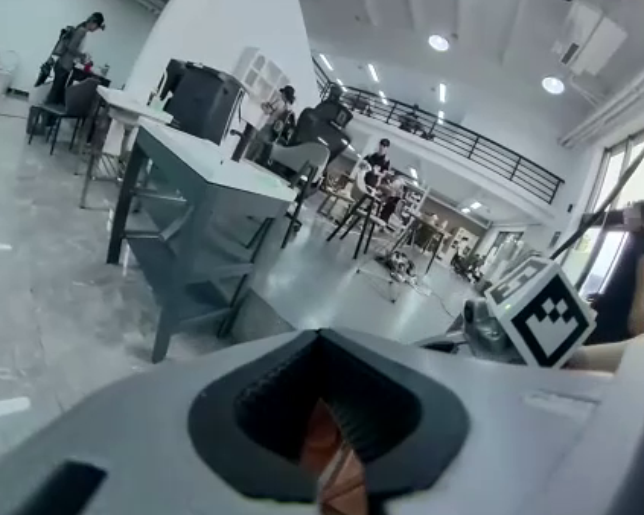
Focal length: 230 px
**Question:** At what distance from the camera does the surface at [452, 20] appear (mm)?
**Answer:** ~3542 mm

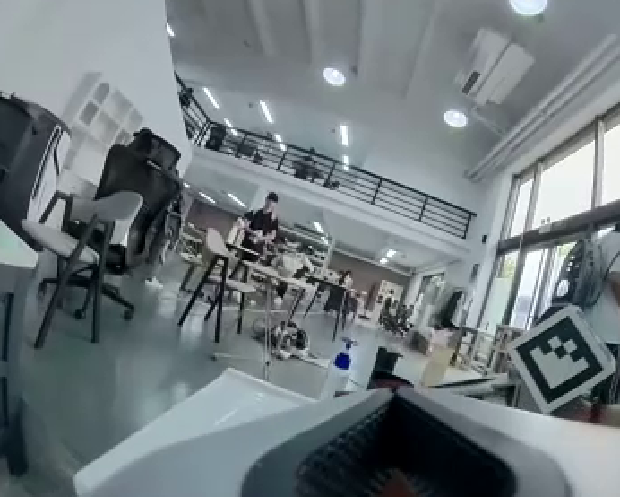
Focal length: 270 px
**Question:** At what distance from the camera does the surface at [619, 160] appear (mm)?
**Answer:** ~1952 mm

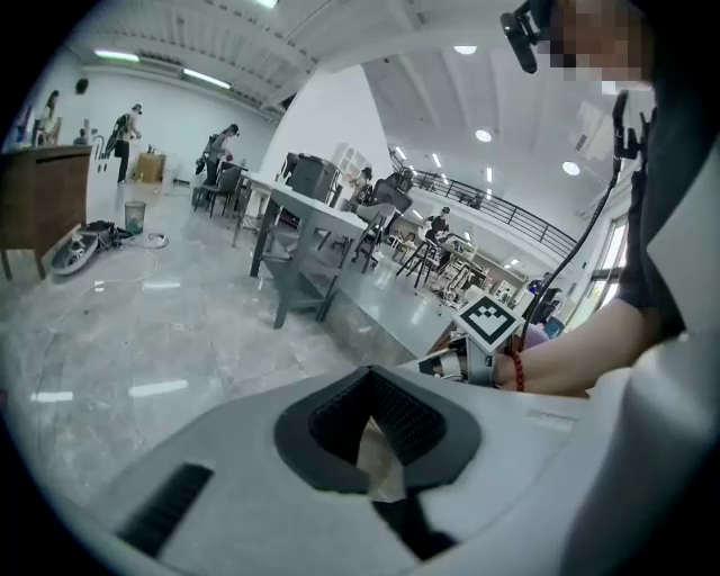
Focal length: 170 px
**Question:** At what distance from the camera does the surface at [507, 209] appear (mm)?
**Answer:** ~4712 mm

